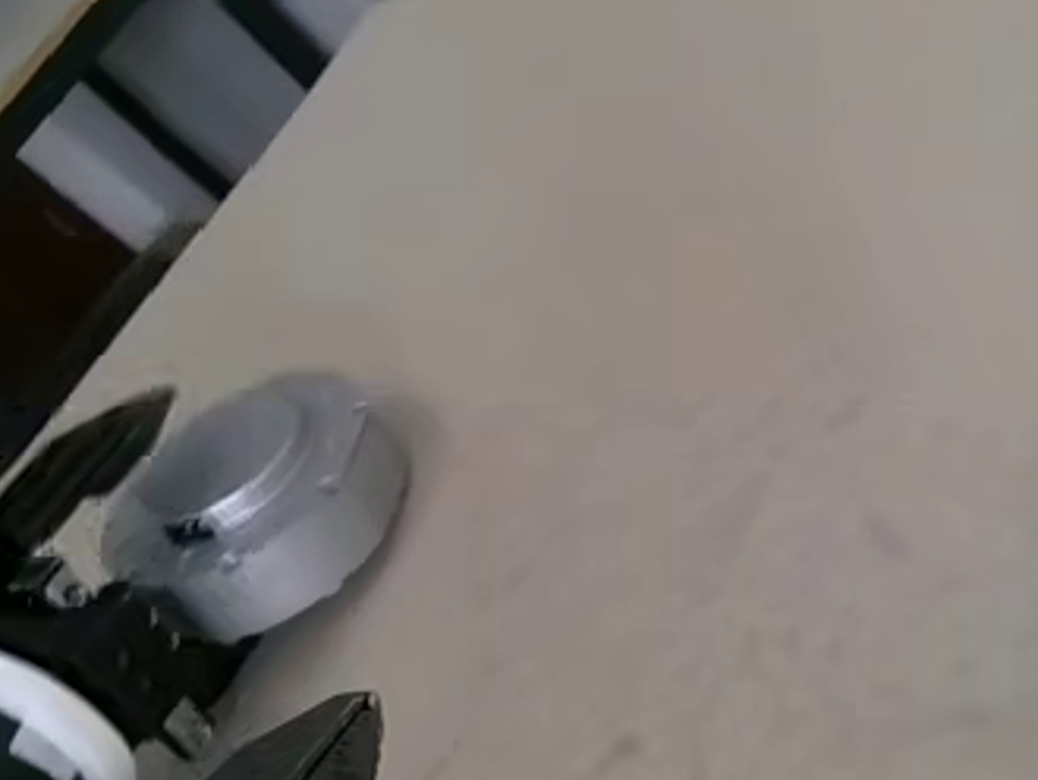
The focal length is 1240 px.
1. With the gripper opened to 0.2 metres, will the motor housing fit between the fingers?
(A) No
(B) Yes
(B) Yes
2. From where this photo was taken, how far away is the motor housing?
(A) 0.64 metres
(B) 0.36 metres
(B) 0.36 metres
